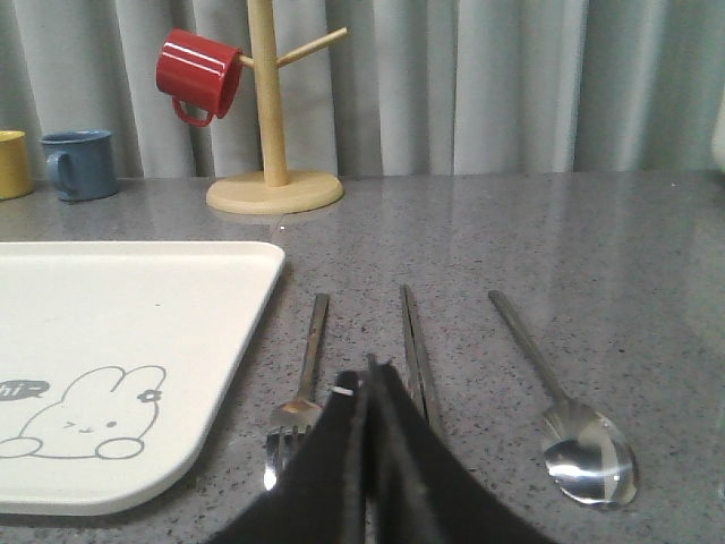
[request] Give a pixel on the tray, and its distance along the optical axis in centimeters.
[reply] <170, 341>, 33 centimeters
